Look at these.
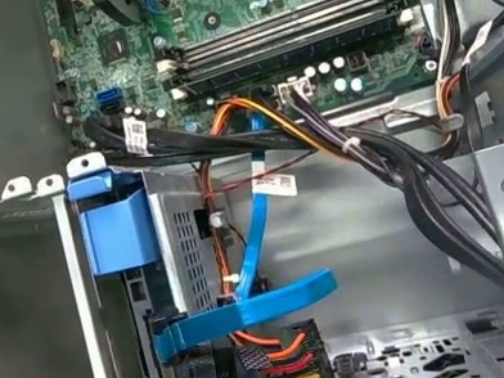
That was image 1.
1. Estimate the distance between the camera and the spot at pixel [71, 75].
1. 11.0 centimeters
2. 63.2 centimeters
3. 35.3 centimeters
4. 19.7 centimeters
3
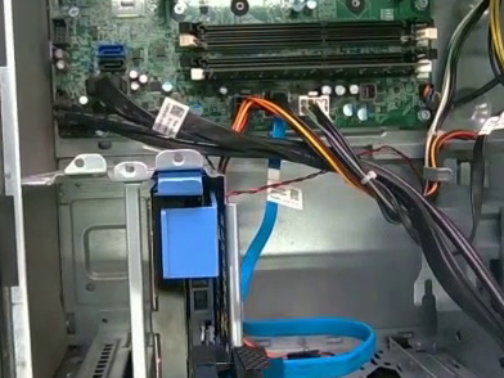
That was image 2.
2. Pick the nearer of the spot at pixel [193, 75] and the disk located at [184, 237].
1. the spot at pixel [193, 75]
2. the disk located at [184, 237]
2
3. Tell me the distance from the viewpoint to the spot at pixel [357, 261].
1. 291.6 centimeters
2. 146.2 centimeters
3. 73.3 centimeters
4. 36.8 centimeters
4
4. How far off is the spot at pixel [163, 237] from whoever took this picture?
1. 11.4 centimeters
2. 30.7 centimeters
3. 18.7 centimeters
3
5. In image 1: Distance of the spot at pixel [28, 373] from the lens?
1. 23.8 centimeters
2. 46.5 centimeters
1
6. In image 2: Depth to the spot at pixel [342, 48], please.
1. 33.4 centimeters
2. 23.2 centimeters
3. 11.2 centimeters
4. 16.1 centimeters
1
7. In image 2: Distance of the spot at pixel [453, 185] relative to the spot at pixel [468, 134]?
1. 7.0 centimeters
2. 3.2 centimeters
2
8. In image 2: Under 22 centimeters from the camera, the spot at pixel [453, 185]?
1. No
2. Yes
1
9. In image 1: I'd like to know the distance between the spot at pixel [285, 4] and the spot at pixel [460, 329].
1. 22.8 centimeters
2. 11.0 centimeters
1
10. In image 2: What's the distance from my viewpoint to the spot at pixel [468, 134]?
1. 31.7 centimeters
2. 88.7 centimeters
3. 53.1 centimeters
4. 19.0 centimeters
1
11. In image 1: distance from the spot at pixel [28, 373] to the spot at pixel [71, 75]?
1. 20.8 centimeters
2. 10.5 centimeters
1
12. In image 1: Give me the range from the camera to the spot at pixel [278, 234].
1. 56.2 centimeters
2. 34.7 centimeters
2
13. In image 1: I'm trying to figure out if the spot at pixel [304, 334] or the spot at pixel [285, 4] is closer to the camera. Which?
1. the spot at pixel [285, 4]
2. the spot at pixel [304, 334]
2
